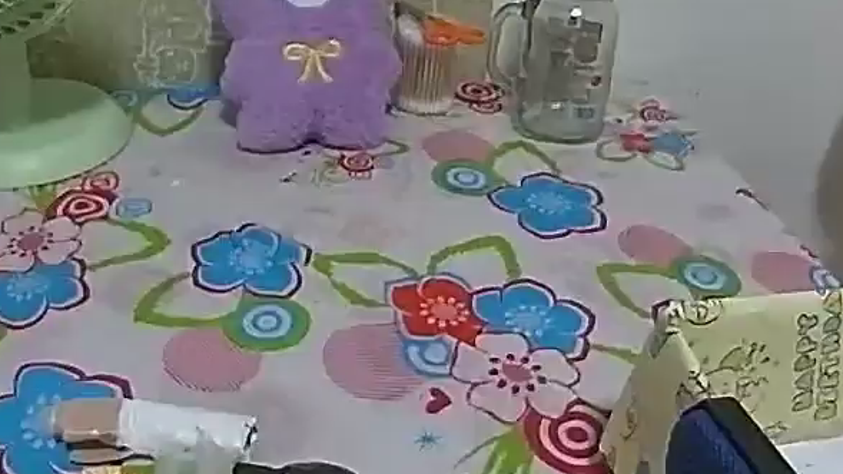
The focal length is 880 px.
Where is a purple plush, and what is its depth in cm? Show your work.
Position in the image: (299, 0)
Endpoints: (223, 27), (387, 8)
Apparent size = √((387 − 223)² + (27 − 8)²) = 165 px
Actual size ≈ 13.1 cm
Distance = focal length × actual size ÷ apparent size = 880 × 13.1 ÷ 165 = 69.9 cm
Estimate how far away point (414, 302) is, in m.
0.509
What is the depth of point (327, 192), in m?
0.628
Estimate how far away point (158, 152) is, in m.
0.687
